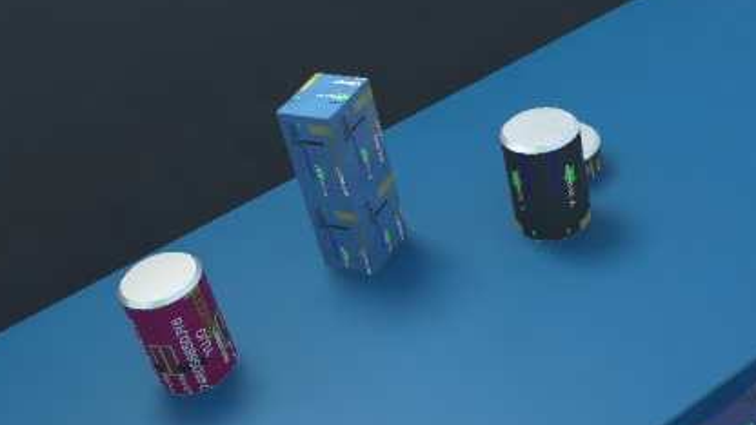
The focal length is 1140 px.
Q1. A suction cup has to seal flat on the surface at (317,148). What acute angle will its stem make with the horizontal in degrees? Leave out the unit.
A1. 0

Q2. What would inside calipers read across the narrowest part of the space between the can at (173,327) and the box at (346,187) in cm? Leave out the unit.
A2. 12.7

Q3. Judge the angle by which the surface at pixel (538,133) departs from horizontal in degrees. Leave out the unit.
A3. 0

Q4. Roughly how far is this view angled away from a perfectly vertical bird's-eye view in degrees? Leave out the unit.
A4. 55

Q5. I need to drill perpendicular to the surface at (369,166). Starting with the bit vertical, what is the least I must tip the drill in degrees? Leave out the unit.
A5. 90

